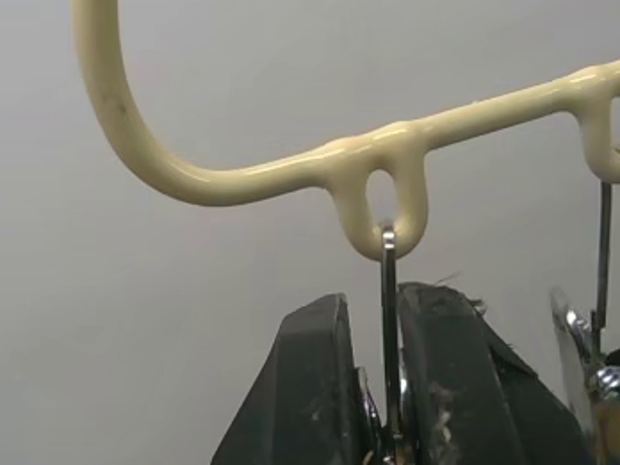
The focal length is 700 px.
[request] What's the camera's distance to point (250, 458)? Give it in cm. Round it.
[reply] 7 centimeters.
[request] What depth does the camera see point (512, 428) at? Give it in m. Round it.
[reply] That's 0.07 meters.
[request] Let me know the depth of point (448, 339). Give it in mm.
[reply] Somewhere near 83 millimeters.
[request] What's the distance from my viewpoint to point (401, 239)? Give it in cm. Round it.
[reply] 13 centimeters.
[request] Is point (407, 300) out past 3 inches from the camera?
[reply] Yes.
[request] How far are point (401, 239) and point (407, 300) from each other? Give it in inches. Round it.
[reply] Best guess: 1 inch.
